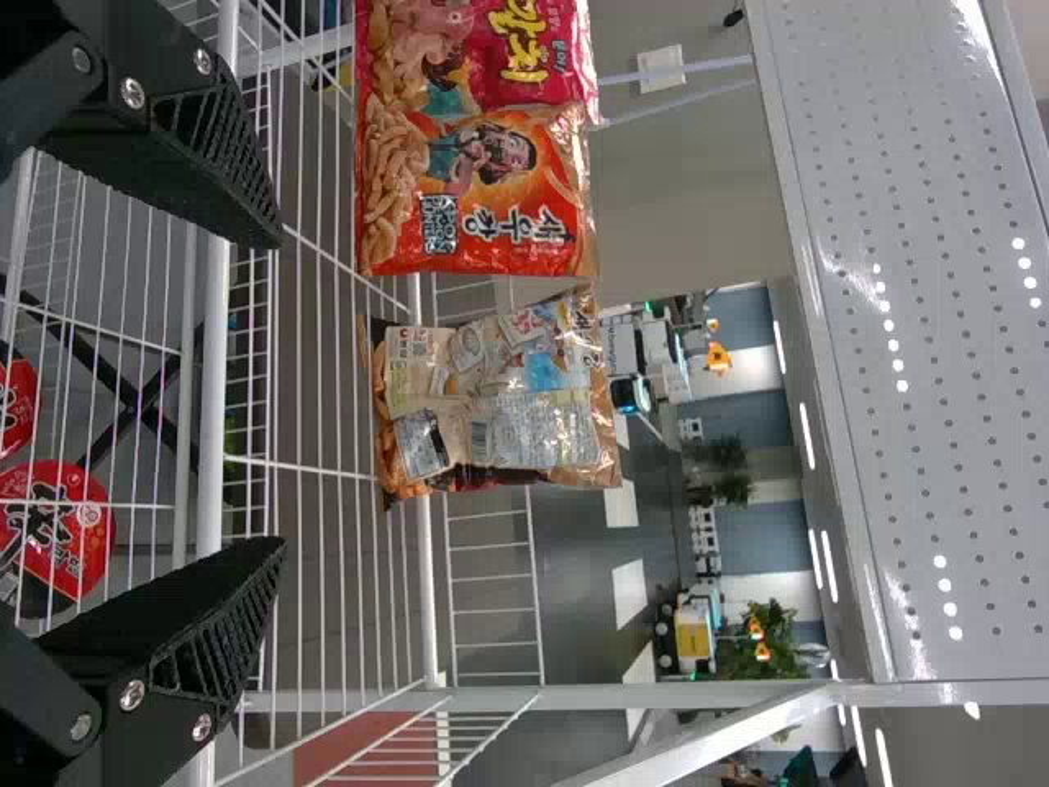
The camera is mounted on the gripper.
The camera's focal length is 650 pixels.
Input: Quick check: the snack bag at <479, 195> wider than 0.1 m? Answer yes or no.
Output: yes
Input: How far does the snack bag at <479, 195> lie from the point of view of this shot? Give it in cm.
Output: approximately 55.4 cm
